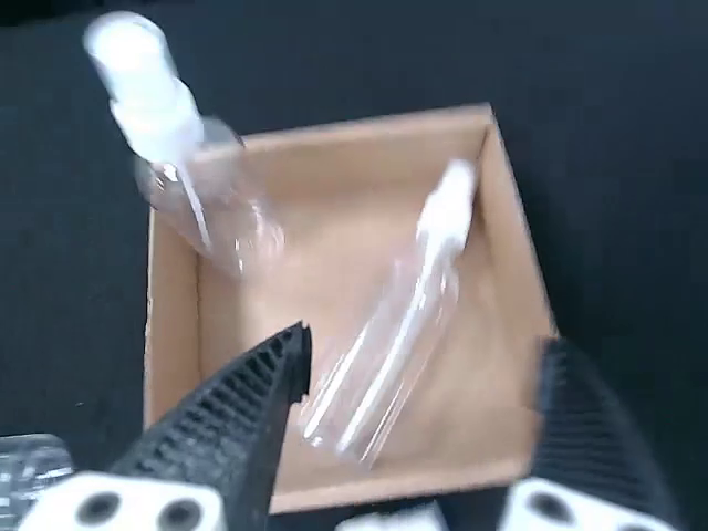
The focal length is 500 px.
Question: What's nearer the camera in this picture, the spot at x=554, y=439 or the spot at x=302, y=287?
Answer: spot at x=554, y=439

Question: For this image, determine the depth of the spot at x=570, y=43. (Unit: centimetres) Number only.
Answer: 27.2

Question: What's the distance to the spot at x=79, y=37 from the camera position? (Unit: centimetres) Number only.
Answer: 30.5

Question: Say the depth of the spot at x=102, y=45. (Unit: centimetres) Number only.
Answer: 14.8

